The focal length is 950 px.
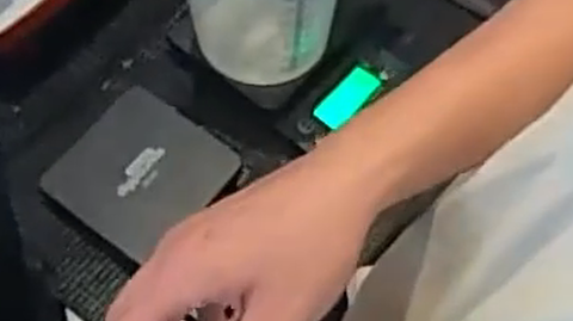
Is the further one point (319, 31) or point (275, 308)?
point (319, 31)

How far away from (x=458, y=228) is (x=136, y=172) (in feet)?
1.318

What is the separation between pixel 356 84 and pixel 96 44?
0.247 meters

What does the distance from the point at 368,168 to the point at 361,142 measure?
0.014 m

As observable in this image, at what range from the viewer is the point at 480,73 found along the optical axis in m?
0.450

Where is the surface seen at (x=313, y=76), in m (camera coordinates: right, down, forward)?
(0.024, -0.073, 0.836)

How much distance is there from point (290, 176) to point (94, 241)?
1.204ft

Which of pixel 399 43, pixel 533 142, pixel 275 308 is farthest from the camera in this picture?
pixel 399 43

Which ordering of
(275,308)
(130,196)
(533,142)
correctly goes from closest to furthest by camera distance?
(533,142) < (275,308) < (130,196)

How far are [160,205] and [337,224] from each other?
36.7cm

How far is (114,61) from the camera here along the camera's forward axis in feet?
2.910

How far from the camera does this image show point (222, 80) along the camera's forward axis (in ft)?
2.731

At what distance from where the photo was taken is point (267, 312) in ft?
1.429

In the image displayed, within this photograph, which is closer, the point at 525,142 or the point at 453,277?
the point at 525,142

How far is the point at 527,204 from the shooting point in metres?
0.399

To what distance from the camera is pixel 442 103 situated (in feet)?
1.464

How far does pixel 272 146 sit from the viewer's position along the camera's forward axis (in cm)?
81.9

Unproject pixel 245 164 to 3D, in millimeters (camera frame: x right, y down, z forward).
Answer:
(-35, 3, 810)

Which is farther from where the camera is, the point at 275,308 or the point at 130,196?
the point at 130,196

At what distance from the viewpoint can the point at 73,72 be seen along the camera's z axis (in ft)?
2.878

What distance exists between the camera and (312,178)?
44.7cm

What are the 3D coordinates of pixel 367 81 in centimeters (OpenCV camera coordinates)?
(7.1, -6.9, 83.6)
